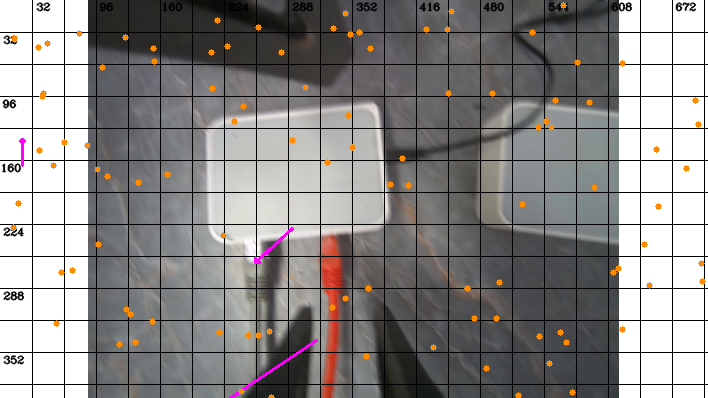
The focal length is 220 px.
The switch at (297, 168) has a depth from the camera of 5.2 inches.
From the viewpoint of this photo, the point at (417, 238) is 5.9 inches away.
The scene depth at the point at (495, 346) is 5.8 inches.
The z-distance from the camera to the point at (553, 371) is 5.8 inches.
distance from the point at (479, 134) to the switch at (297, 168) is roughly 4.8 inches
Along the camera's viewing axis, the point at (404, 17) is 6.2 inches out.
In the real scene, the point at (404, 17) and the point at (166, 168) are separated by 7.7 inches, point to point.
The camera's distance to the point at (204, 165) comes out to 5.9 inches.
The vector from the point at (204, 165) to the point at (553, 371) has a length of 10.1 inches.
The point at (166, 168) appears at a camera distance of 5.9 inches.
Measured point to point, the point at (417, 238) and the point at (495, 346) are 3.0 inches apart.
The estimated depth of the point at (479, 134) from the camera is 6.1 inches.
